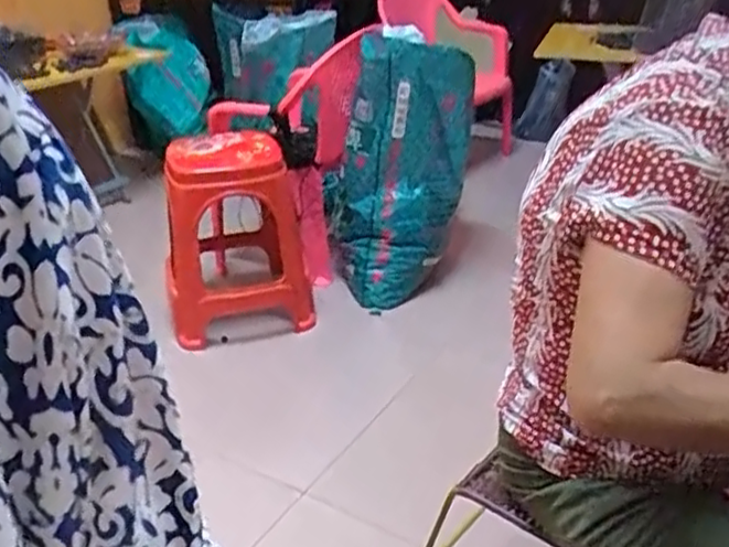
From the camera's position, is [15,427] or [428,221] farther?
[428,221]

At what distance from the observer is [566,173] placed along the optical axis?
0.713 metres

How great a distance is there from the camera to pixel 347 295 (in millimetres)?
1870

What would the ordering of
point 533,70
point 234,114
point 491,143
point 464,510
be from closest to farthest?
point 464,510
point 234,114
point 533,70
point 491,143

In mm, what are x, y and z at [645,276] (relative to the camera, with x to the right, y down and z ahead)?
(234, 2, 620)

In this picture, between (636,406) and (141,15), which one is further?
(141,15)

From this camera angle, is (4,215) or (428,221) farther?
(428,221)

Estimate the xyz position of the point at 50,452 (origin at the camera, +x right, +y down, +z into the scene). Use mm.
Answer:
(-83, 47, 196)

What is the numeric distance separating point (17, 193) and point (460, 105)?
162.2cm

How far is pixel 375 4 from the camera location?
7.717 ft

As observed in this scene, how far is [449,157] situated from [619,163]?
3.677 feet

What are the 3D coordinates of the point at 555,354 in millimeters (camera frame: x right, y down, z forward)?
(196, 83, 767)

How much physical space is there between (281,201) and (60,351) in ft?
5.024

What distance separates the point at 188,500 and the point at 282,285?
4.824 ft

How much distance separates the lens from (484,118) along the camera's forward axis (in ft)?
8.856

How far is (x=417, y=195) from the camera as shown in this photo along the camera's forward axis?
1.739 m

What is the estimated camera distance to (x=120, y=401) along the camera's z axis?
222mm

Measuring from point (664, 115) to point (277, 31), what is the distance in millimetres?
1602

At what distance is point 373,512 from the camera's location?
130.0 cm

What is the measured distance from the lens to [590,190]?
0.674m

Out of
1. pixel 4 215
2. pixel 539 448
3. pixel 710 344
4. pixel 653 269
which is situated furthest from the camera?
pixel 539 448

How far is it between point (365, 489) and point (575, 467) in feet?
2.123

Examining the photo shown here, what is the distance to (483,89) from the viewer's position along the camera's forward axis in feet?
7.981
